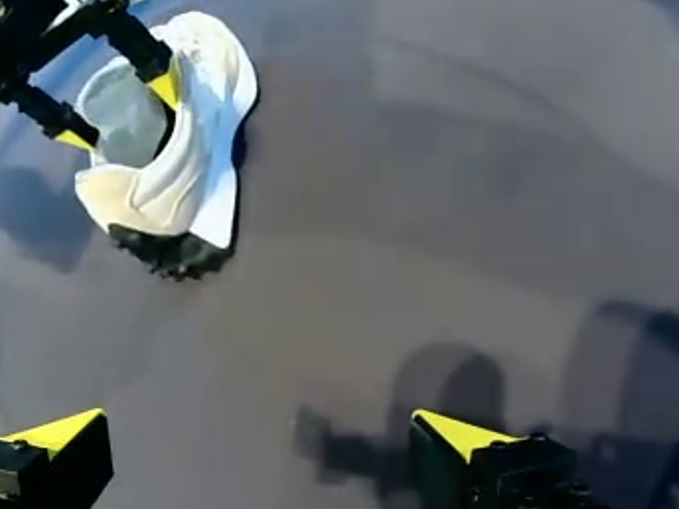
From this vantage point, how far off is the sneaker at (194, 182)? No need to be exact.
approx. 30 cm
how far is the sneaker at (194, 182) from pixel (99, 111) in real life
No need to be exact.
approx. 12 cm
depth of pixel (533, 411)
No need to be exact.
approx. 23 cm
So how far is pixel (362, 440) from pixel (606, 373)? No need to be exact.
approx. 17 cm
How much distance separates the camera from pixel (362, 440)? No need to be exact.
approx. 25 cm
